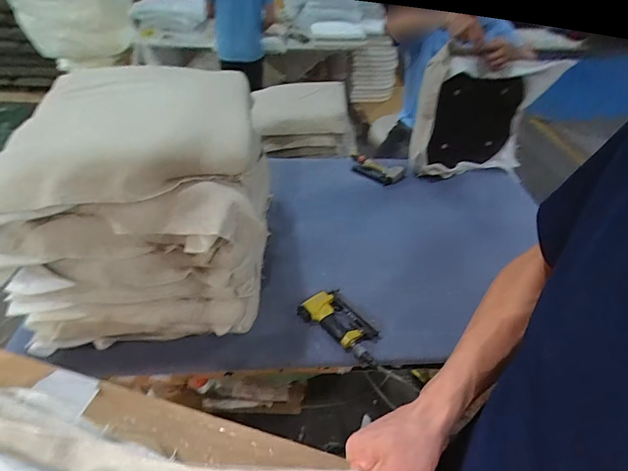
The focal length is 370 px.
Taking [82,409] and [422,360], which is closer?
[82,409]

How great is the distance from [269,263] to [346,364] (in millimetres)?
387

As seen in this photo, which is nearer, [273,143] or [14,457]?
[14,457]

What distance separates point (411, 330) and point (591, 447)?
867 mm

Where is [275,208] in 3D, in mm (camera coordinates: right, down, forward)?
(-144, -101, 1371)

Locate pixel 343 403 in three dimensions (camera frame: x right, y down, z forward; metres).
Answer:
(0.130, 0.732, 1.620)

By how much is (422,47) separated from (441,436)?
1211 mm

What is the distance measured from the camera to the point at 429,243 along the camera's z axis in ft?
5.13

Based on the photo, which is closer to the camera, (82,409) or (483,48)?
(82,409)

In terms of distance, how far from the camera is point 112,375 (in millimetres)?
913

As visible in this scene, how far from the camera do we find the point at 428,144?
1.47 meters

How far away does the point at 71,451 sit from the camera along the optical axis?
17.12 inches

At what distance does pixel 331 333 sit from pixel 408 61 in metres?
0.90

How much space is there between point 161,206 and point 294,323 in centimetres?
51.7

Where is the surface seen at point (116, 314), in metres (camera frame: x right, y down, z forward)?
(-0.468, 0.188, 0.880)

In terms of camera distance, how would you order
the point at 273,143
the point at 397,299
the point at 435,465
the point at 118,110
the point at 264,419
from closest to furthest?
the point at 435,465
the point at 397,299
the point at 118,110
the point at 264,419
the point at 273,143

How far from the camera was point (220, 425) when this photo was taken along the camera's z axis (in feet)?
1.84

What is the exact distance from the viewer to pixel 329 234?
1443 millimetres

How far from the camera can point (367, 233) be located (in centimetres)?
147.0

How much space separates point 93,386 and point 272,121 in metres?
1.42

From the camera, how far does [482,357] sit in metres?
0.36

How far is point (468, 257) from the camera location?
1639mm

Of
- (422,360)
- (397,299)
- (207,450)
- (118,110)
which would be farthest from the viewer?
(118,110)
